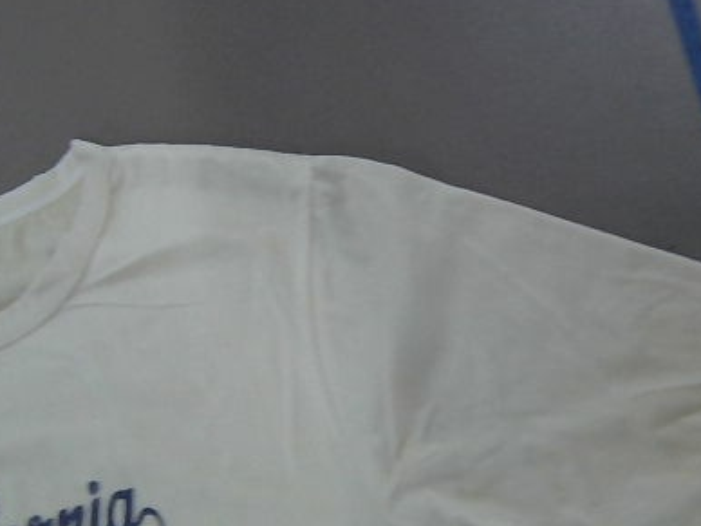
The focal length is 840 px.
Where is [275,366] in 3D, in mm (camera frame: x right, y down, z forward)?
(-35, 48, 393)

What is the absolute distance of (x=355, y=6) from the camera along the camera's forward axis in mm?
404

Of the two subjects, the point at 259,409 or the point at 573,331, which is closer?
the point at 573,331

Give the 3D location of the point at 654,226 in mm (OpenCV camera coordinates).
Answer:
(128, -15, 342)

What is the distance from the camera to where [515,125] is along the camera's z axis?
0.37m

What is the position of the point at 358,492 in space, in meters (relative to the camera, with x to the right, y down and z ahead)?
(0.004, 0.102, 0.371)

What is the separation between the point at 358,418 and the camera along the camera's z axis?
0.38 m

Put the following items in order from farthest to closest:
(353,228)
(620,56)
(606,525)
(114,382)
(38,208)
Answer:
(38,208), (114,382), (353,228), (620,56), (606,525)

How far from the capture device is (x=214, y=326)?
0.41m

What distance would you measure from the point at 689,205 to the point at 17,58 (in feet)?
1.17

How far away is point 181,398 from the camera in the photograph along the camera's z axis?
407 mm

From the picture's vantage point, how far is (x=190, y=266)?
41.6cm

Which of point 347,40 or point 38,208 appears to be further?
point 38,208

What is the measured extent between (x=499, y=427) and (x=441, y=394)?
0.095 feet

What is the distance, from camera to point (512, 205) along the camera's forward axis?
0.36 meters

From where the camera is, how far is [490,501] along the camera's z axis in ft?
1.15

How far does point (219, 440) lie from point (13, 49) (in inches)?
9.60

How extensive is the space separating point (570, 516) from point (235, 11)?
0.944 feet

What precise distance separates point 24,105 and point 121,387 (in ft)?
0.54

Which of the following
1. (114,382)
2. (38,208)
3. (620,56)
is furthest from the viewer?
(38,208)

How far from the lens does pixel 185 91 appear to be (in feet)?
1.41
